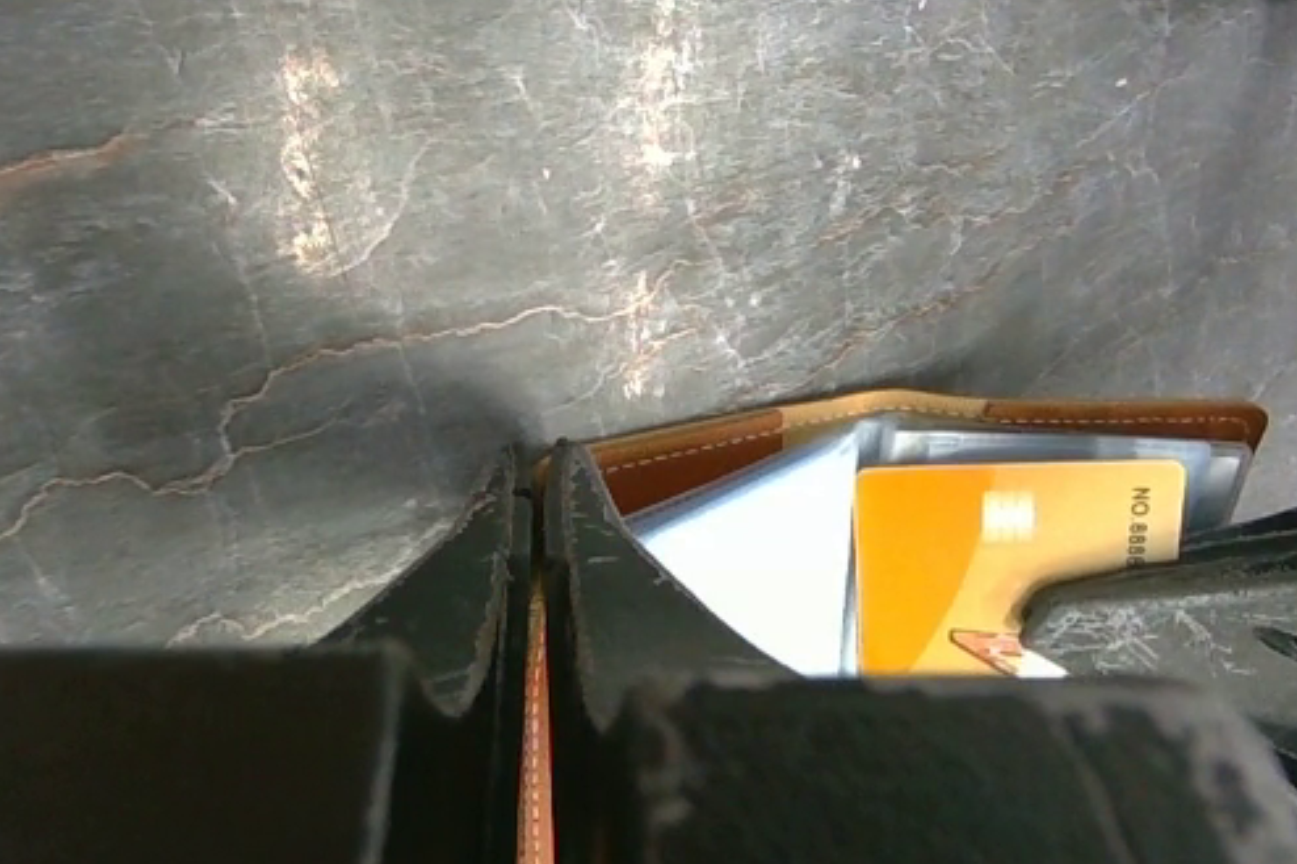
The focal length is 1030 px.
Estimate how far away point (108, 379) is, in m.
0.120
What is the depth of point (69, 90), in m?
0.109
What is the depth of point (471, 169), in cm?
13.5
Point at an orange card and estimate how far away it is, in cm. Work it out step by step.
Position in the image: (954, 542)
Edge pixels: (860, 572), (1133, 565)
Span in the image = √((1133 - 860)² + (572 - 565)²) = 273 px
Real span ≈ 4.7 cm
Depth = focal length · real span / span in the image = 1030 · 4.7 / 273 = 17.7 cm
